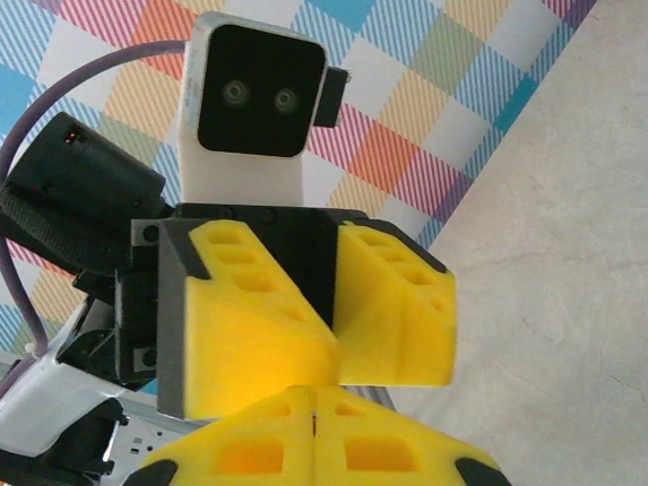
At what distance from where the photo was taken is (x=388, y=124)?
2.237 feet

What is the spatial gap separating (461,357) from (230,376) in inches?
19.71

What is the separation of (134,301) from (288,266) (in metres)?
0.057

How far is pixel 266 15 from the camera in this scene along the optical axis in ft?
1.932

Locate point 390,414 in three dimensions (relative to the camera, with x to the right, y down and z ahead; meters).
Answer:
(0.012, 0.030, 0.078)

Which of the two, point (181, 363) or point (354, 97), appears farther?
point (354, 97)

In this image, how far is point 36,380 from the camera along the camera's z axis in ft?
1.002

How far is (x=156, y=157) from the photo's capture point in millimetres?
632

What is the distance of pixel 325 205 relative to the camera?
713mm

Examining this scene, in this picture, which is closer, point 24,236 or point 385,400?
point 24,236

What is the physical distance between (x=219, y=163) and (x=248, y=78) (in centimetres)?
3.3

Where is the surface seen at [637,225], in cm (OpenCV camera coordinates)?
(29.4, -1.6, 42.5)

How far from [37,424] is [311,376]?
1.147ft

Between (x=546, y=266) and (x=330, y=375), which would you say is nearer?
(x=330, y=375)

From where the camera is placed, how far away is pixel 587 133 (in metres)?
0.521

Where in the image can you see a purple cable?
(27, 118)

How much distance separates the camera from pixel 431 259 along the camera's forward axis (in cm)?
14.8

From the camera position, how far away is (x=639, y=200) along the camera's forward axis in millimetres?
433
